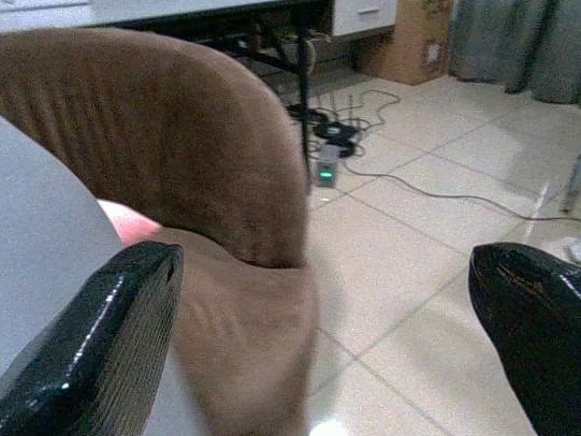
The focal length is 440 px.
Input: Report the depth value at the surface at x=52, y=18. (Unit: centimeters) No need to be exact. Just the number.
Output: 107
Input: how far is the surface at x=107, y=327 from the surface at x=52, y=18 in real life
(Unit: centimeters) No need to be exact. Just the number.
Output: 125
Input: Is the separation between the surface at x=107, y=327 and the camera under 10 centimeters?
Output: Yes.
